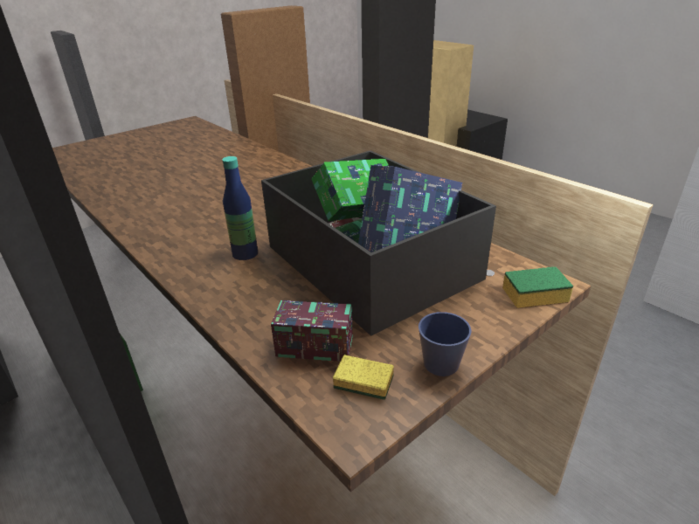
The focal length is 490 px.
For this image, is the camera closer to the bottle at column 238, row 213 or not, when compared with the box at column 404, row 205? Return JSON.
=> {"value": false}
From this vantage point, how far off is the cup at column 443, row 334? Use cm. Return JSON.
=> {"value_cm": 83.0}
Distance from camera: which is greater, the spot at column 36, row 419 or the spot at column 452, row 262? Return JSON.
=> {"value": "spot at column 36, row 419"}
